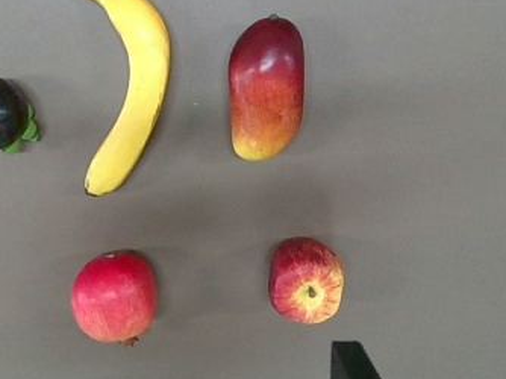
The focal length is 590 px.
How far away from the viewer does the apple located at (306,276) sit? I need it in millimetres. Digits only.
500
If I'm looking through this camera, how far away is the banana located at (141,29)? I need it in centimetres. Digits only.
48
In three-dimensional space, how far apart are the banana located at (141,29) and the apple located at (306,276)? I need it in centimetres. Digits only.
25
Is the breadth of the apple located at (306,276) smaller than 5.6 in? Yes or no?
yes
